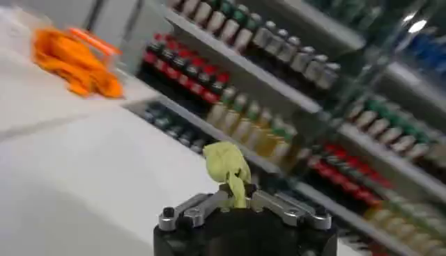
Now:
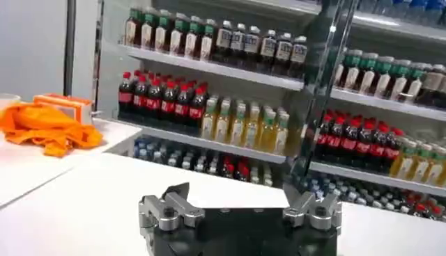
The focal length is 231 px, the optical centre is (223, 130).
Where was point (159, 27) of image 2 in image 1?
[205, 2]
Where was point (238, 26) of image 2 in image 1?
[280, 31]
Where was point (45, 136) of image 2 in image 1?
[72, 71]
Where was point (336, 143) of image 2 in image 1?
[327, 174]
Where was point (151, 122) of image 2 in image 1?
[167, 91]
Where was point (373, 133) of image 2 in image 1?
[363, 177]
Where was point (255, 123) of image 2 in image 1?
[262, 128]
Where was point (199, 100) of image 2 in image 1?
[217, 86]
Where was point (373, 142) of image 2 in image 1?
[359, 184]
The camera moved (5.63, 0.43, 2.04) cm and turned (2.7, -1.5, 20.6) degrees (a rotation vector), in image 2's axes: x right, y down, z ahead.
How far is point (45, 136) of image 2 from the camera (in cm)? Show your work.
Match in image 1: (72, 71)
Lens distortion: small
Corrected for the turn = (72, 71) rotated by (-2.7, 1.5, -20.6) degrees = (72, 137)
Shift in x = 72 − 45 = 27 px
Pixels from centre = 72 − 223 = -151 px
Depth = (focal length × move right − pixels from centre × move ahead) ÷ shift = (231 × 5.63 − (-151) × 2.04) ÷ 27 = (1300.53 − (-308.04)) ÷ 27 = 1608.57 ÷ 27 = 59.6 cm
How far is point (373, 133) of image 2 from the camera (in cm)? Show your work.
Match in image 1: (363, 177)
Lens distortion: small
Corrected for the turn = (363, 177) rotated by (-2.7, 1.5, -20.6) degrees = (382, 134)
Shift in x = 382 − 373 = 9 px, too small to triangulate
Depth ≈ 111.8 cm
